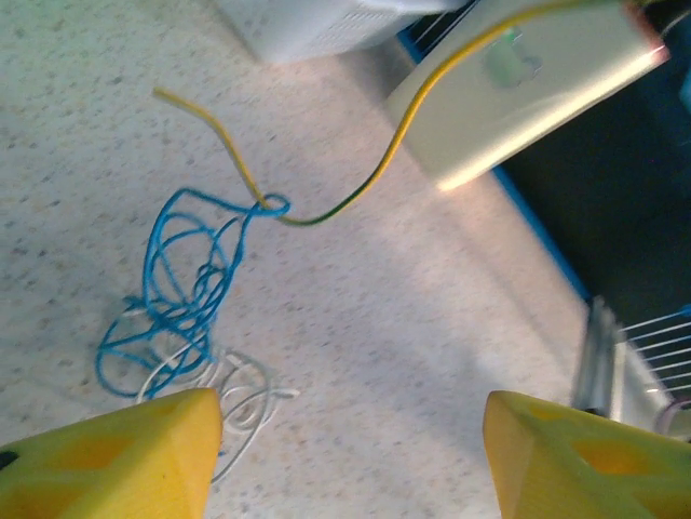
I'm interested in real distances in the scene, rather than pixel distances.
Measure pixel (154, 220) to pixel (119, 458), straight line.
17.7 centimetres

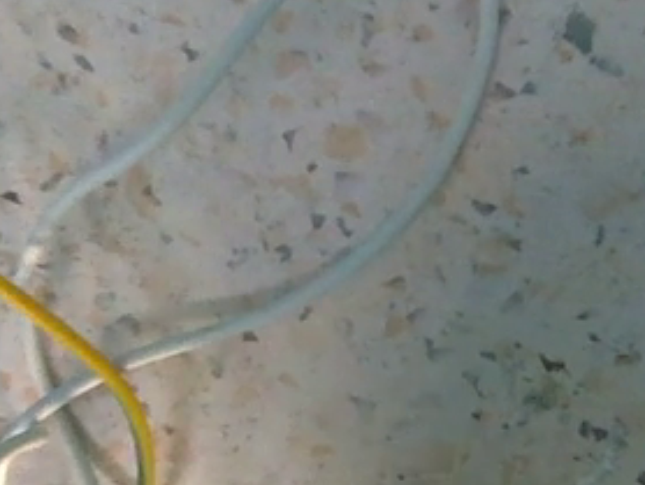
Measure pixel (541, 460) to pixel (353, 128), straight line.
4.1 centimetres

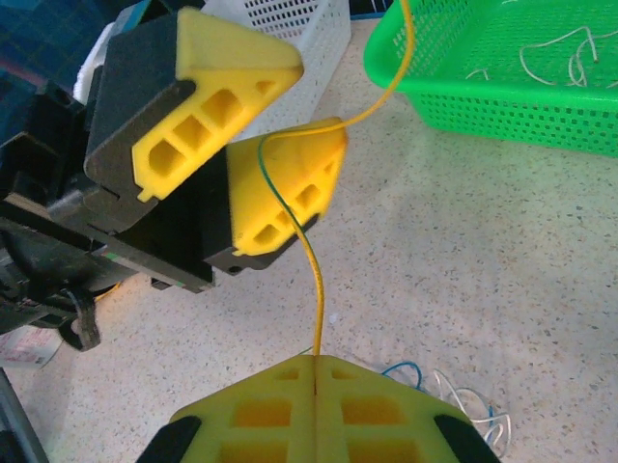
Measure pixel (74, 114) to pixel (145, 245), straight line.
5.3 centimetres

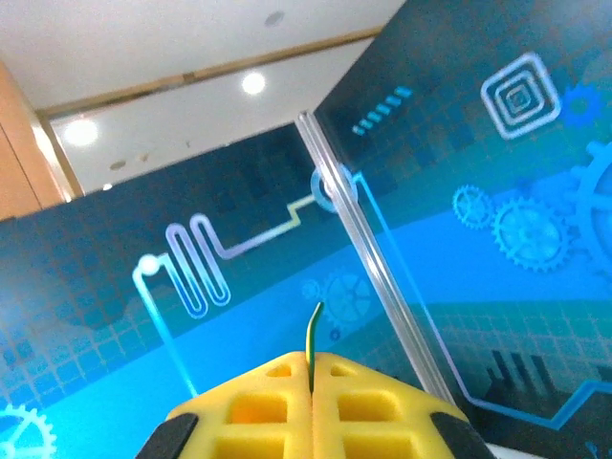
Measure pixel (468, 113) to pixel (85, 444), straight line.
86.5 centimetres

